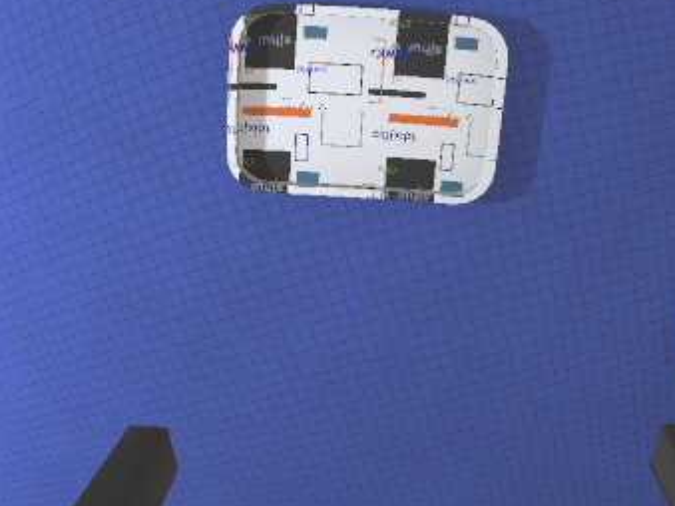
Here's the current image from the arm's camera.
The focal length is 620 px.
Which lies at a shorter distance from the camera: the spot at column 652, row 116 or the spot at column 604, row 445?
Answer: The spot at column 652, row 116
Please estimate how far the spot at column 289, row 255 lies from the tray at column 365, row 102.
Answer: 4 inches
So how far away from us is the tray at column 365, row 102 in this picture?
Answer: 13 inches
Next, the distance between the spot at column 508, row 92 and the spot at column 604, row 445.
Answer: 10 inches
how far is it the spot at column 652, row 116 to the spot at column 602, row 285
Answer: 4 inches
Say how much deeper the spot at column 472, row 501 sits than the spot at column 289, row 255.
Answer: 2 inches
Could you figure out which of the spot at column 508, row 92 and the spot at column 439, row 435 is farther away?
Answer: The spot at column 439, row 435
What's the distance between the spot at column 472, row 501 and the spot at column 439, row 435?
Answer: 3 inches
